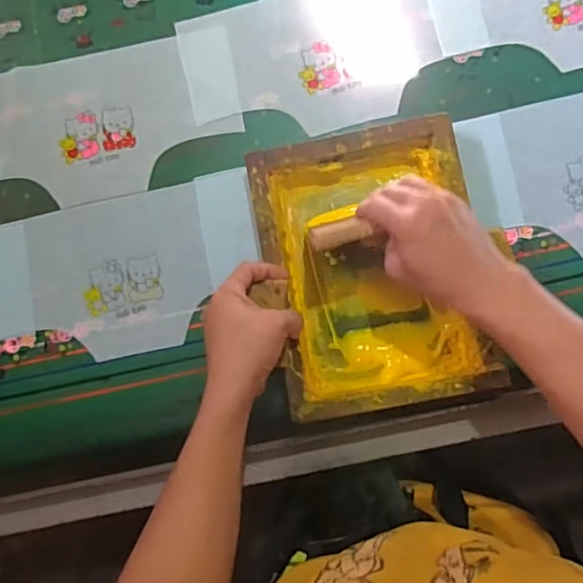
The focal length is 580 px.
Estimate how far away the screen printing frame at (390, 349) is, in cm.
56.8
